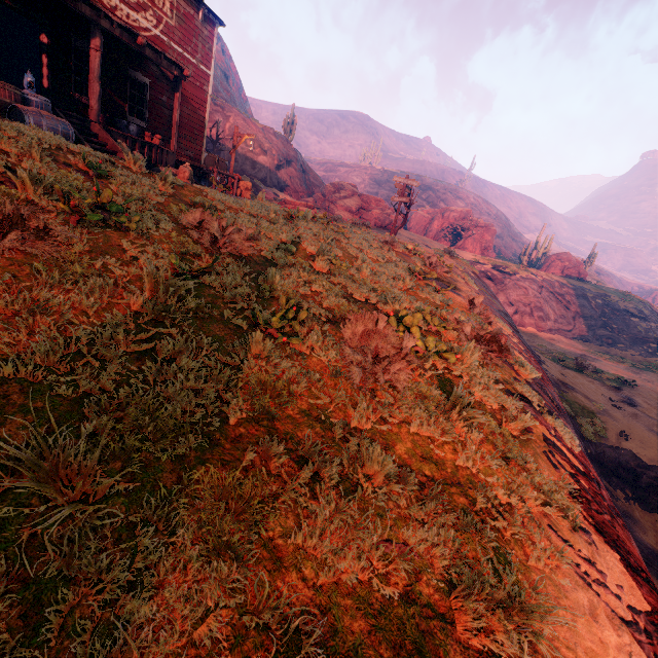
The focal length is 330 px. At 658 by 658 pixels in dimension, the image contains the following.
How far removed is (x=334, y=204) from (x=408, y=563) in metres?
32.3

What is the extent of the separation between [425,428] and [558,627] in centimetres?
179

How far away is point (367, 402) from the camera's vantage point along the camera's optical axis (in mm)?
3717

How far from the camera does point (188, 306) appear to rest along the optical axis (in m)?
3.76

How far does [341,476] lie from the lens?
274 cm

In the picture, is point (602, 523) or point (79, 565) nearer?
point (79, 565)

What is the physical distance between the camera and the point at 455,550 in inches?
105

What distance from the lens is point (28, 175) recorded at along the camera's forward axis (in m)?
4.25

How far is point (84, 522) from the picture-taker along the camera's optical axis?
1.73 metres

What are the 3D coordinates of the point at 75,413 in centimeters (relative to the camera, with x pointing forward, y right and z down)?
(229, -177, 59)

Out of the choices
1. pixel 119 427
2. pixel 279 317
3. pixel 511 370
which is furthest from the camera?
pixel 511 370

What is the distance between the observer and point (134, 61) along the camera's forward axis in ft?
39.9

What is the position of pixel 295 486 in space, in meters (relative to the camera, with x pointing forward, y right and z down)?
(2.48, -0.25, 1.19)

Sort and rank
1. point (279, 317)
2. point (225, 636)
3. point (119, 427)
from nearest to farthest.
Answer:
point (225, 636), point (119, 427), point (279, 317)

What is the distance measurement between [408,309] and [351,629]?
5828 millimetres

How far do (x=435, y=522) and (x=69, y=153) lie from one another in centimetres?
817

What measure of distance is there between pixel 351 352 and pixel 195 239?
371 centimetres

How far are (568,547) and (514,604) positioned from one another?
133 cm

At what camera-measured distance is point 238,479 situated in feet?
7.61

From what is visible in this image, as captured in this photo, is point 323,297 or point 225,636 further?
point 323,297

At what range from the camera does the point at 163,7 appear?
41.2 ft

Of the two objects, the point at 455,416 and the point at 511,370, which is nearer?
the point at 455,416

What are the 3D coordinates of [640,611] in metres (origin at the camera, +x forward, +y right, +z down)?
(3.10, 2.93, 2.66)
